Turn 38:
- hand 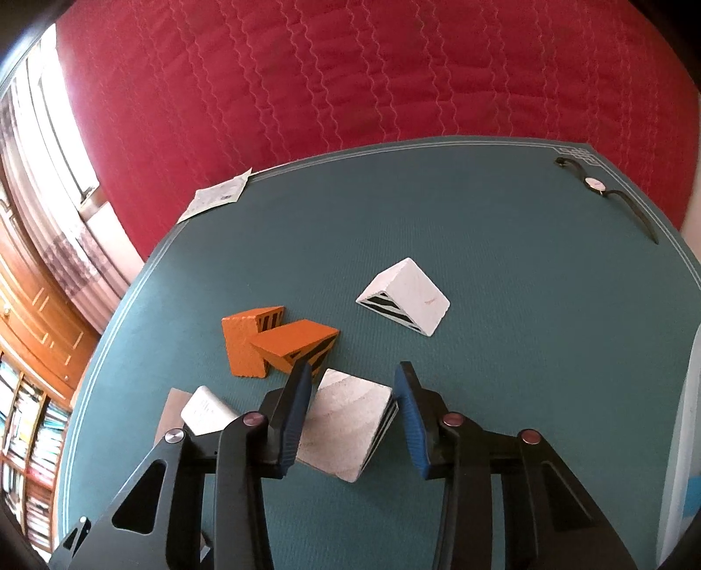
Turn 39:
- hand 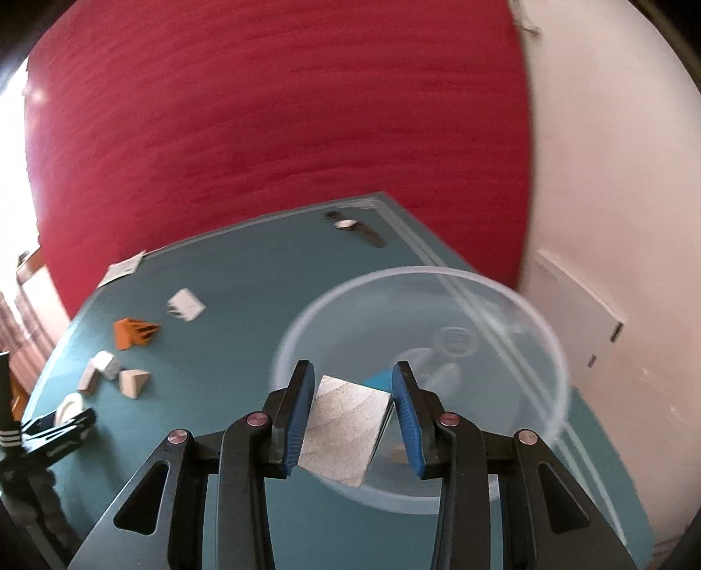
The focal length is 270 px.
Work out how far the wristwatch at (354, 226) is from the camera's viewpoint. 44.6 cm
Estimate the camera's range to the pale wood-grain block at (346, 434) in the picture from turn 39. 9.3 cm
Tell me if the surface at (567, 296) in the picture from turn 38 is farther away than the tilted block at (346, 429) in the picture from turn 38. yes
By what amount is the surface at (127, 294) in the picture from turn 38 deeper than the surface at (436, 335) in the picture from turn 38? 14.3 cm
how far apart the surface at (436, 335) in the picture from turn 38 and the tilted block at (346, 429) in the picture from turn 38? 8.5 cm
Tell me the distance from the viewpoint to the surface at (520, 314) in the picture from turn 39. 20.8 cm
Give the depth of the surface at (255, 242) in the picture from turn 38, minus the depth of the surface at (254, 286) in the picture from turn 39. -7.5 cm
